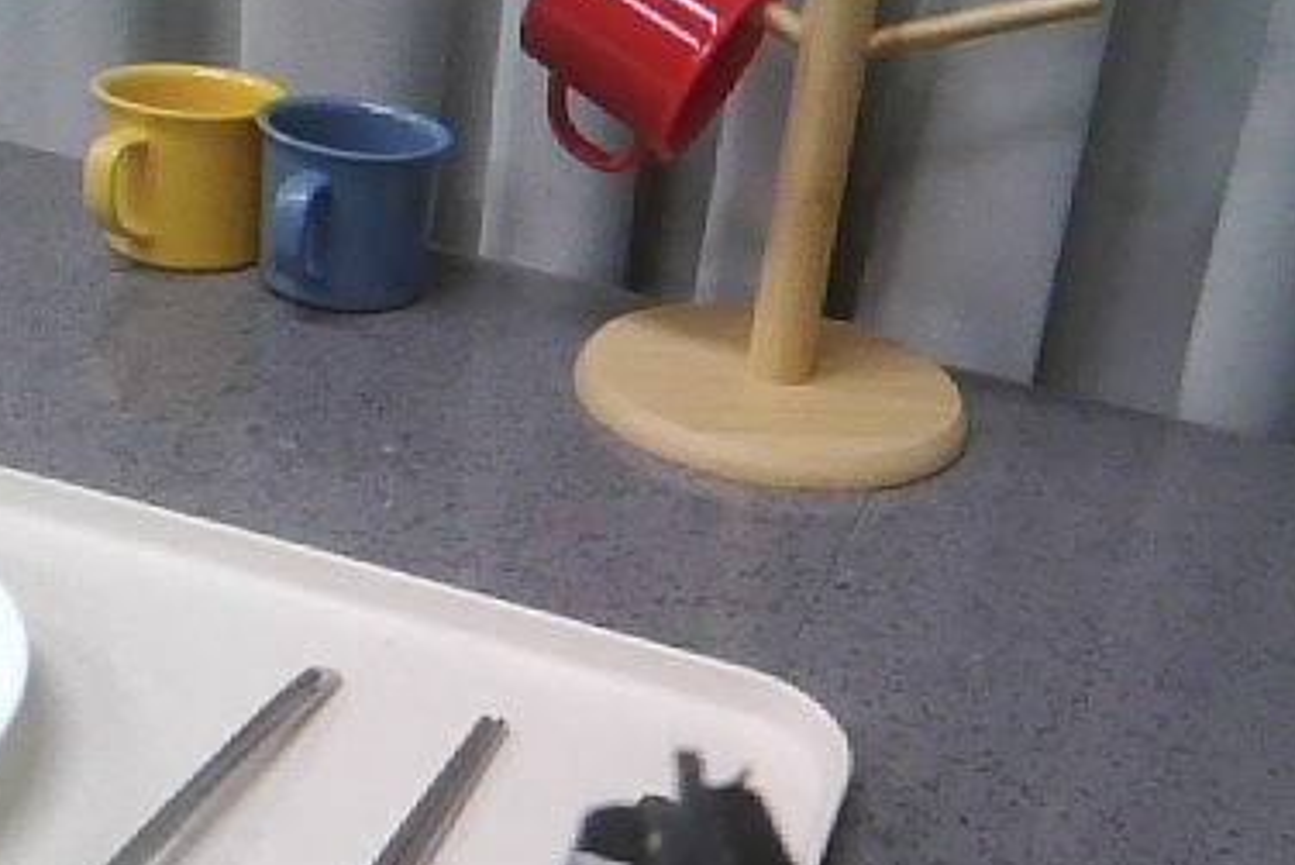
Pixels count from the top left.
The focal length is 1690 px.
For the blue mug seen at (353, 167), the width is 2.6 inches.
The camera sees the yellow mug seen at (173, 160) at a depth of 26.2 inches.
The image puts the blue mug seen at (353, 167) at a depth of 25.0 inches.
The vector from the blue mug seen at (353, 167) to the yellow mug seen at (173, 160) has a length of 3.2 inches.
